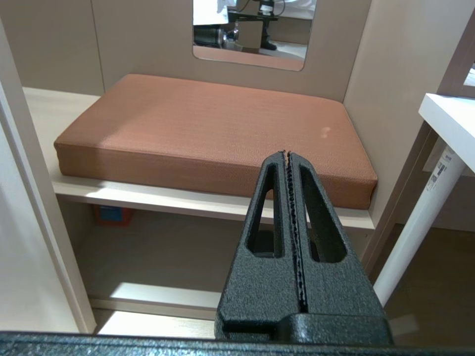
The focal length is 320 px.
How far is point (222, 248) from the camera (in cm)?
97.2
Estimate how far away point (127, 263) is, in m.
0.903
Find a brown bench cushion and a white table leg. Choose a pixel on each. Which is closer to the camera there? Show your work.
Brown bench cushion: pixel (172, 132), depth ≈ 68.6 cm
White table leg: pixel (450, 166), depth ≈ 47.3 cm
Depths: 47.3 < 68.6
Closer: white table leg
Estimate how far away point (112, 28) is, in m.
0.892
